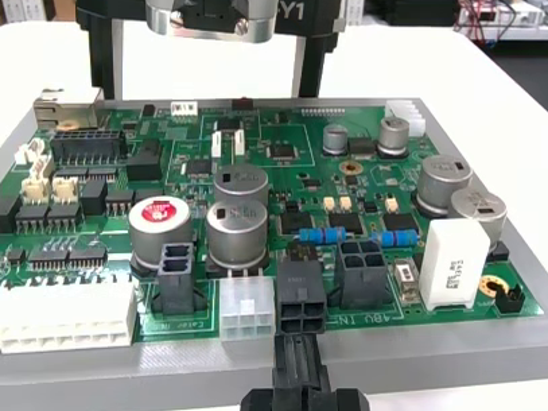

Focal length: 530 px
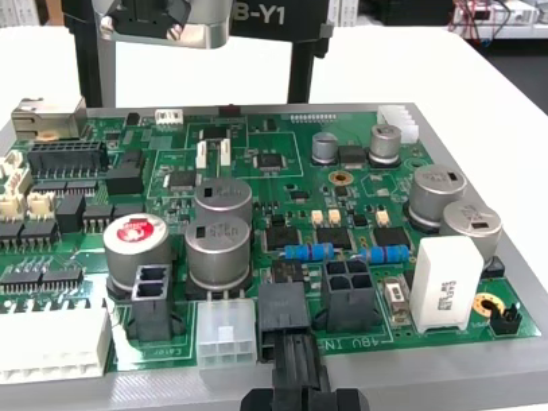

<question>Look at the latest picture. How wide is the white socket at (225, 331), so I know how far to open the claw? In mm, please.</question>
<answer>14 mm.</answer>
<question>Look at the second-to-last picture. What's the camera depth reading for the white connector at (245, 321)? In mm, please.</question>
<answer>136 mm.</answer>
